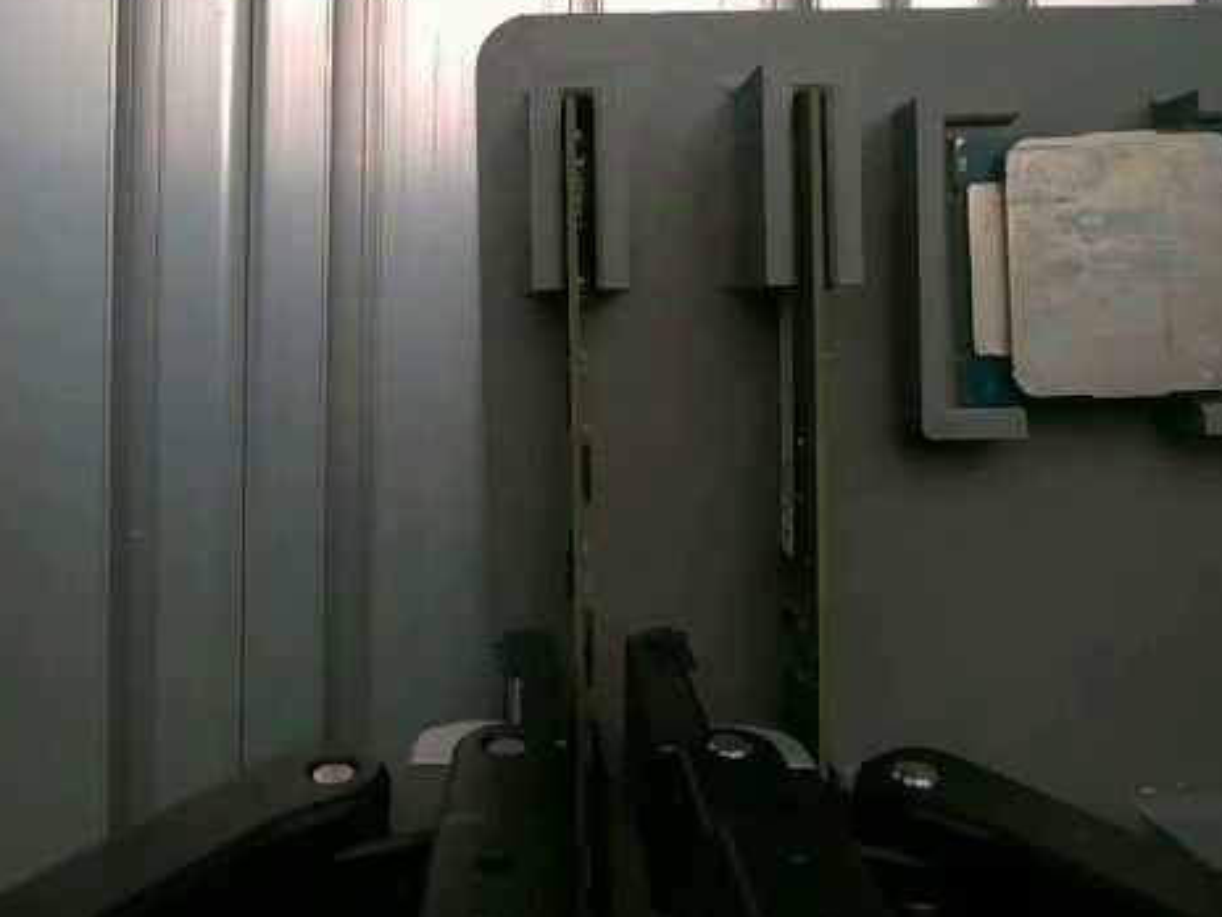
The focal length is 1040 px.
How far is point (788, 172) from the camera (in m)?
0.161
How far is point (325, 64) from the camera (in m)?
0.191
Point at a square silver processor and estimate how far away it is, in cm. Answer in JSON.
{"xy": [1117, 285], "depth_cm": 16.9}
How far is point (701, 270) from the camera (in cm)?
18.3
